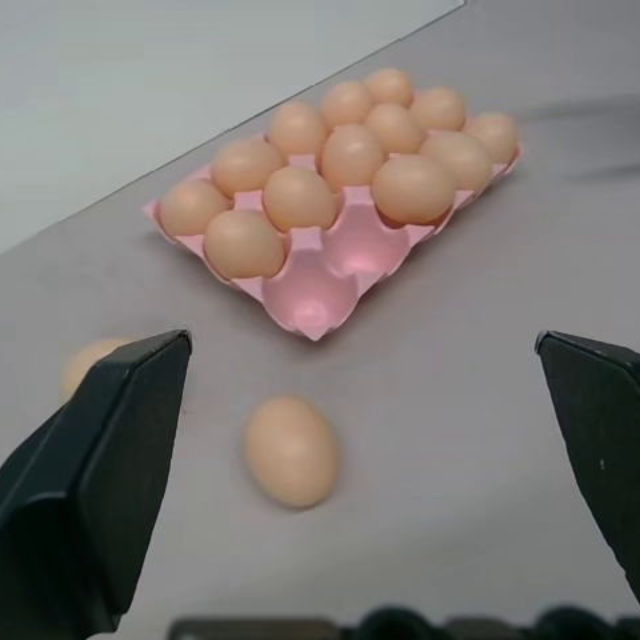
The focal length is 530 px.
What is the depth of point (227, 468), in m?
0.23
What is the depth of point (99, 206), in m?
0.33
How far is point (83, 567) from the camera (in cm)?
6.2
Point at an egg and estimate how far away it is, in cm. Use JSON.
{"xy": [292, 454], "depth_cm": 20.1}
